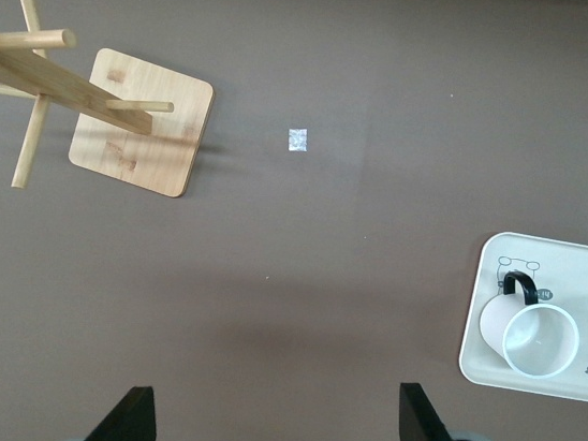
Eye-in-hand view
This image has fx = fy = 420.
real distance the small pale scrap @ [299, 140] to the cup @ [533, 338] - 43.4 cm.
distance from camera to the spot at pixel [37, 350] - 59.8 cm.
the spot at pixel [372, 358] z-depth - 58.3 cm.
